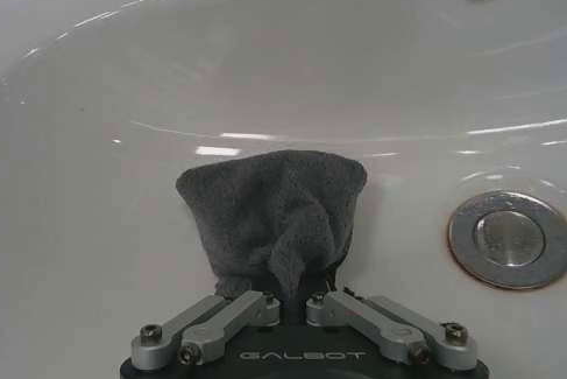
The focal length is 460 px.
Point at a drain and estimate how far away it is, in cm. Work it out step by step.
Position in the image: (510, 239)
Endpoints: (511, 192), (511, 288)
Size in pixels = 288 − 192 = 96 px
True size ≈ 5.1 cm
Depth = focal length × true size / size in pixels = 460 × 5.1 / 96 = 24.4 cm
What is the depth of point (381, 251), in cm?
24.6
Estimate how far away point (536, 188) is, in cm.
23.6
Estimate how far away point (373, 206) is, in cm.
25.9
